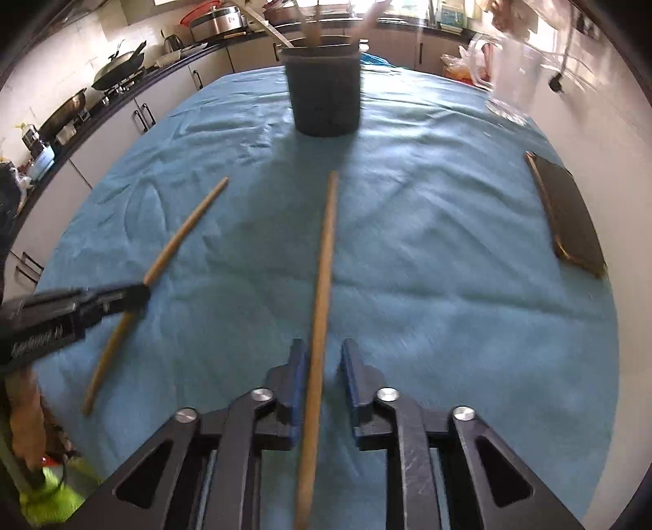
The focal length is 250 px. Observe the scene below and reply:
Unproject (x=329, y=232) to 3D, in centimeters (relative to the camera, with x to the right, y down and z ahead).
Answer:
(0.6, -3.2, 16.2)

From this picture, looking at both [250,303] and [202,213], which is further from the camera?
[202,213]

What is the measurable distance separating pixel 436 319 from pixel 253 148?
9.09 inches

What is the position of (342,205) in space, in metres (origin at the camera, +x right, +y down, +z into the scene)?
(0.015, -0.055, 0.177)

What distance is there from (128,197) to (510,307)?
38.8 centimetres

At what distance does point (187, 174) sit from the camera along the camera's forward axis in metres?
0.223

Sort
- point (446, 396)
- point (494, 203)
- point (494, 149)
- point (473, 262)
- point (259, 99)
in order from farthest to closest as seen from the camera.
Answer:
point (259, 99) → point (494, 149) → point (494, 203) → point (473, 262) → point (446, 396)

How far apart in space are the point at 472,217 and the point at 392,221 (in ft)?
0.223

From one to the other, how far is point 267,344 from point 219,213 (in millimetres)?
119

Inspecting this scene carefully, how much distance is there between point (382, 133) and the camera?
0.221m

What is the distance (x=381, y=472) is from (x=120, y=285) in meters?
0.195

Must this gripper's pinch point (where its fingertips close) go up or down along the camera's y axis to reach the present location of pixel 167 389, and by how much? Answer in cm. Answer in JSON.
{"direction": "down", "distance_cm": 3.1}

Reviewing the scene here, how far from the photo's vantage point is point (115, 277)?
17.0 centimetres

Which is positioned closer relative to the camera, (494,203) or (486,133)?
(494,203)

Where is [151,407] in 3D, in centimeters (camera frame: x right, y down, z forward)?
(-10.9, 8.1, 11.9)

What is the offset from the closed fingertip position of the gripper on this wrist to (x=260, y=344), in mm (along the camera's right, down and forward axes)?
(-35, -1, 5)

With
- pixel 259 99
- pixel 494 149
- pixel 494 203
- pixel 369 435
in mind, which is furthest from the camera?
pixel 259 99

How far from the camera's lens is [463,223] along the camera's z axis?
161 mm

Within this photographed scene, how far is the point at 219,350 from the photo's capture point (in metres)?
0.135

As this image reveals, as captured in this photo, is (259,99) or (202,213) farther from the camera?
(259,99)

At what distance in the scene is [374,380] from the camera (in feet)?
0.288

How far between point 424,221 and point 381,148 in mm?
96

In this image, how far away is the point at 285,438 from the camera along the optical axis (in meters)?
0.066

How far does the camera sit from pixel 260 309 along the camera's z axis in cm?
14.5

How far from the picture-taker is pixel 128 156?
0.287 m

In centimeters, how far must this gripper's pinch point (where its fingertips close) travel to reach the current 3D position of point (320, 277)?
4.4

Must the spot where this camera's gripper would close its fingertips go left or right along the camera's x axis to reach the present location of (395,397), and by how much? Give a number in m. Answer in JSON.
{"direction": "right", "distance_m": 0.024}
